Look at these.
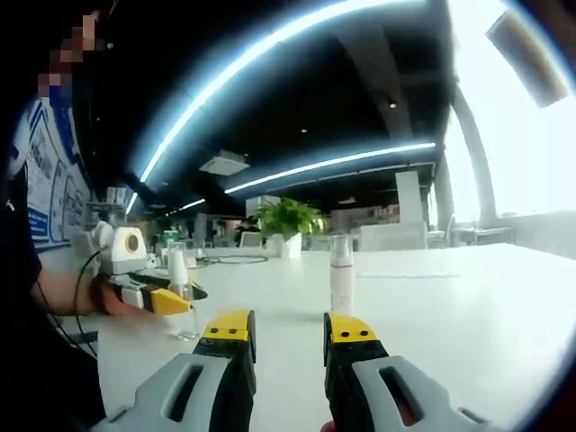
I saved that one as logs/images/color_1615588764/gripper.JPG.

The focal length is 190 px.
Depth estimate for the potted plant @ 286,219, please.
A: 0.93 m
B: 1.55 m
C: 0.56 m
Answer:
A
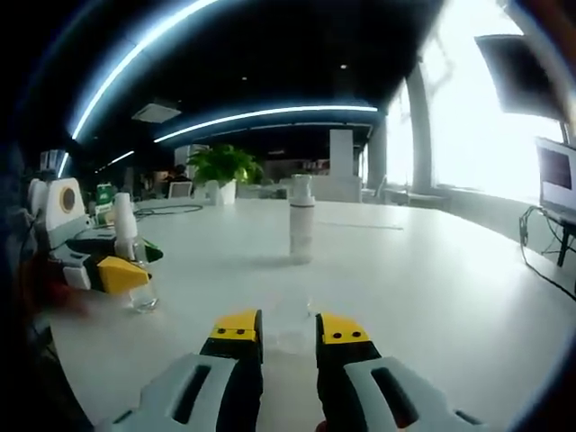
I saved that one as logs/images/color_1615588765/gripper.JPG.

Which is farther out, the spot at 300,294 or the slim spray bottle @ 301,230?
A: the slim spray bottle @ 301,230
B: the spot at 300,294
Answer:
A
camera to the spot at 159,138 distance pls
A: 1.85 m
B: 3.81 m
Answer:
B
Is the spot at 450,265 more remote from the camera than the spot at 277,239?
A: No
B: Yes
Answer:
A
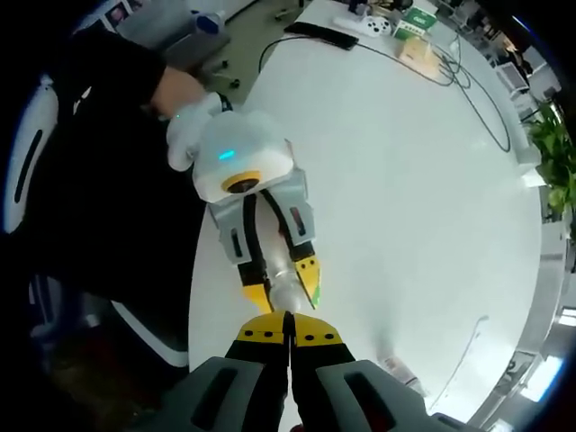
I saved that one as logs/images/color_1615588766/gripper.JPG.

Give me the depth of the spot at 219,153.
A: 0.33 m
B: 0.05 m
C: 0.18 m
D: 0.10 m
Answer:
D
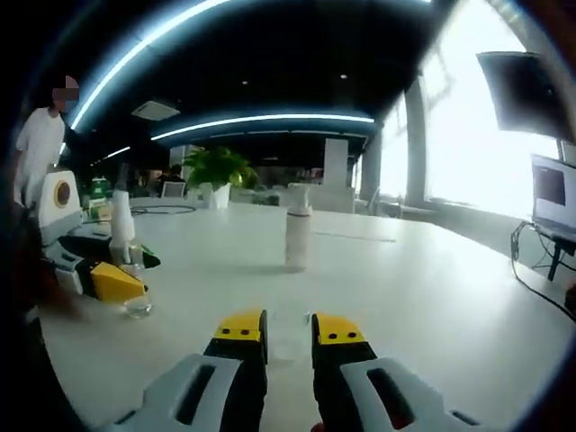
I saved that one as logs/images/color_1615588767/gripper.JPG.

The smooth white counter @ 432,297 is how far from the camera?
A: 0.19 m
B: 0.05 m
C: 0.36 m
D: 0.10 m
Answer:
A
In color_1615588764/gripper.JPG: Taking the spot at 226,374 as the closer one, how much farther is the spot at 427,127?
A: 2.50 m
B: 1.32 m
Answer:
A
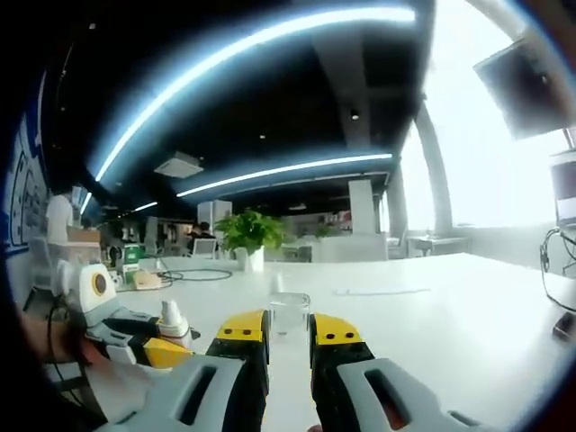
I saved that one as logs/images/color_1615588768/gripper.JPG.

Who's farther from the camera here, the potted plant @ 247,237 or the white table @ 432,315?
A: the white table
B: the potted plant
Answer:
B
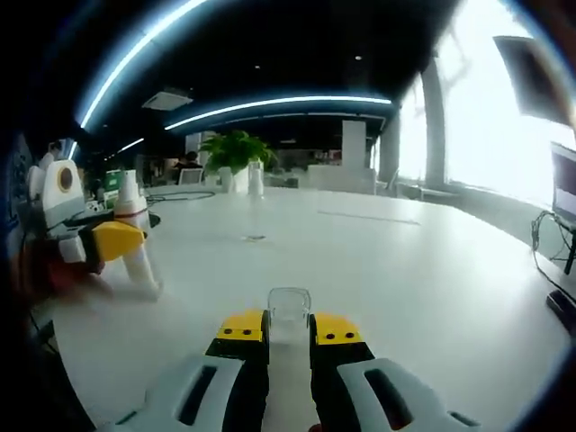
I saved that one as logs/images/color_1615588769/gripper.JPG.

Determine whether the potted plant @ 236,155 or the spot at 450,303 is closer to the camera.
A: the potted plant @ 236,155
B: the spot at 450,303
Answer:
B
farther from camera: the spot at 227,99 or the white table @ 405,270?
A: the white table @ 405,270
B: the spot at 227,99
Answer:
B
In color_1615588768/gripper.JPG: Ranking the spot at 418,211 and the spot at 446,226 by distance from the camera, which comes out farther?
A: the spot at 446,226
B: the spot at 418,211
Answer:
B
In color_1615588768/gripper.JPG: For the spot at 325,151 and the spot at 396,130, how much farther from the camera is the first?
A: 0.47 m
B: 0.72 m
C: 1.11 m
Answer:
B
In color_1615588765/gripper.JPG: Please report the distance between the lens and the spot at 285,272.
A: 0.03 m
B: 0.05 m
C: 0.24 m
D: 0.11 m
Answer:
C
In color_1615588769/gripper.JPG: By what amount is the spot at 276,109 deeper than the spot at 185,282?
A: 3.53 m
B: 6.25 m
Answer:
A
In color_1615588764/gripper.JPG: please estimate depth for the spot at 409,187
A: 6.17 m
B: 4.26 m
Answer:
B
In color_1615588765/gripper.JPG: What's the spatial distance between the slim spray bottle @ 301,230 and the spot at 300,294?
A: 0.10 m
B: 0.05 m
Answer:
A
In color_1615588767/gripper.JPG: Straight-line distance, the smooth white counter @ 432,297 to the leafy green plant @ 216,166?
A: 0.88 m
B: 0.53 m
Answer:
A
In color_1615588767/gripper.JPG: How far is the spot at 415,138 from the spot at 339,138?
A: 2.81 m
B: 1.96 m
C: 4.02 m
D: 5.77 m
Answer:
A
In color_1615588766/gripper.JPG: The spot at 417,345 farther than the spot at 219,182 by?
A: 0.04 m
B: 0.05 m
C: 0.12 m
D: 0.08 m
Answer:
C
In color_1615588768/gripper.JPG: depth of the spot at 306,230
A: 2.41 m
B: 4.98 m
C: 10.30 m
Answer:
B
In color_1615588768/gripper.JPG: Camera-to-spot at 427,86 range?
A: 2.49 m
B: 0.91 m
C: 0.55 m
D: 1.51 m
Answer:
D
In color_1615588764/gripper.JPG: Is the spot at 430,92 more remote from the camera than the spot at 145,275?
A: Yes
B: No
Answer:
A
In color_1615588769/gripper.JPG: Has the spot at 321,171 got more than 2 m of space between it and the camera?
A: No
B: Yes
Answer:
A
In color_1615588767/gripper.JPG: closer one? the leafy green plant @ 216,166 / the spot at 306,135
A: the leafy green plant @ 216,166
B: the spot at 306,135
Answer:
A
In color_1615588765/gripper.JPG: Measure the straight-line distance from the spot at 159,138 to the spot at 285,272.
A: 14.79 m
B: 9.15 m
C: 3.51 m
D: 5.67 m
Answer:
D
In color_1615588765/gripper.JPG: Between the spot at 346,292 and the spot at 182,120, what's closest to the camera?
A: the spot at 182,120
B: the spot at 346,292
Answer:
B
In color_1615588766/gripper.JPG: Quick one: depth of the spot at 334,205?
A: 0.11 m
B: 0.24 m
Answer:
B
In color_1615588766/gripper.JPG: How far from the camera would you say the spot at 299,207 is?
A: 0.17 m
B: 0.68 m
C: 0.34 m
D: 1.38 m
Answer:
A
